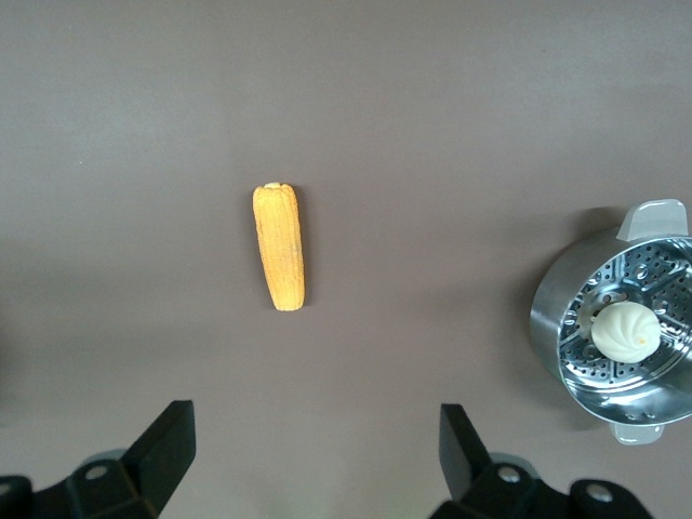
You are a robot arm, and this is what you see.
How far ahead of the fingertips, along the approach axis, is the corn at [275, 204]? Answer in a sentence.
Looking down the gripper's axis, the fingertips are behind the corn by 0.324 meters.
Which way is the corn, left or right of the gripper jaws? Answer in a sentence.
For alignment with the corn, the direction of travel is left.
Up or down in the image to point at the corn? Answer in a sentence.
To point right at the corn, the image-frame shift for the gripper is up.
